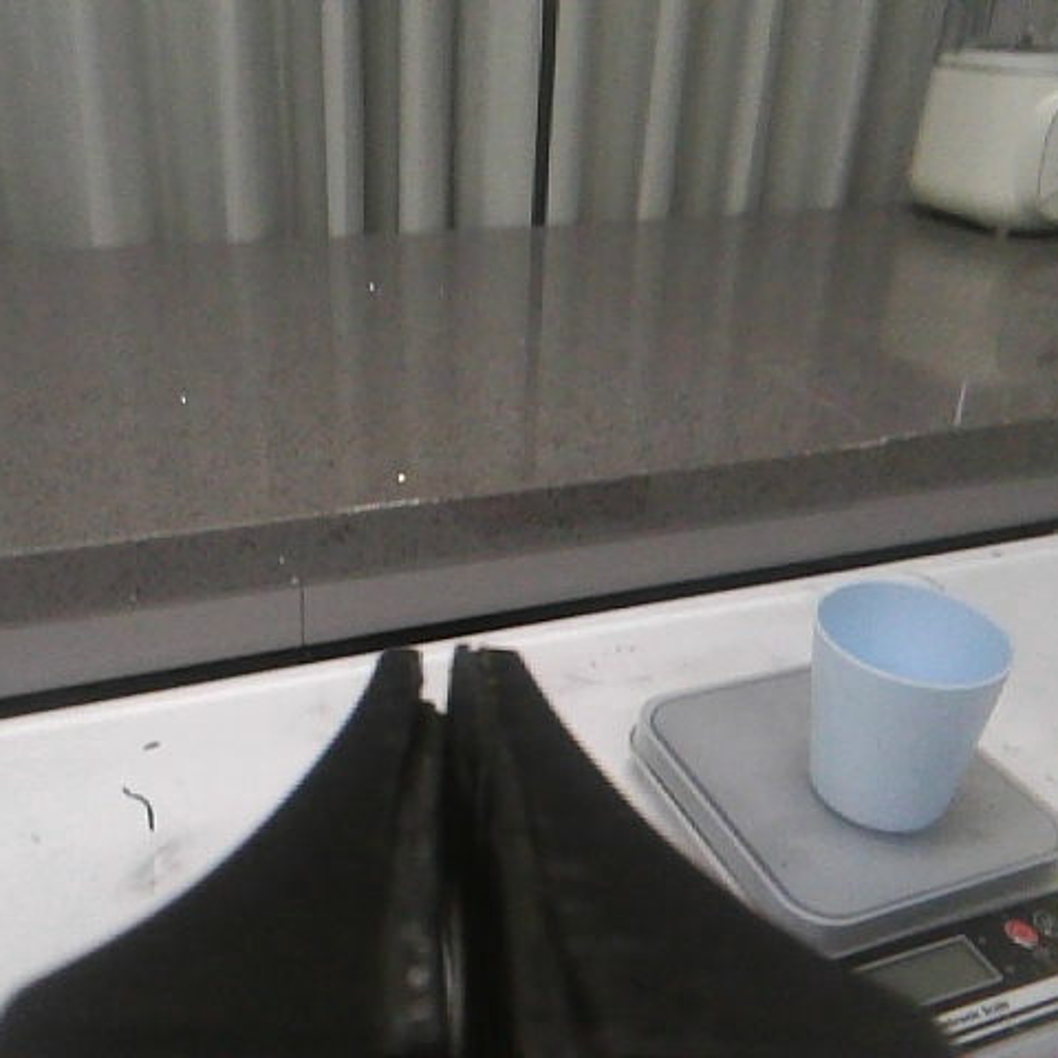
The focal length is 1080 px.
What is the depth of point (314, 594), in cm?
61.0
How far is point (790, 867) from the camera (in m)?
0.437
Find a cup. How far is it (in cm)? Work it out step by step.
Pixel: (898, 772)
Edge pixels: (886, 828), (921, 586)
Size in pixels = √((921 − 886)² + (828 − 586)²) = 245 px
Actual size ≈ 10.2 cm
Distance from the camera = focal length × actual size ÷ size in pixels = 1080 × 10.2 ÷ 245 = 45.0 cm
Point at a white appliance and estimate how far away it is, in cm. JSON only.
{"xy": [1039, 133], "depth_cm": 112.8}
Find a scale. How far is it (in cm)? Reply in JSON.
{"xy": [970, 915], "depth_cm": 43.5}
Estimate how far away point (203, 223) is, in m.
1.156
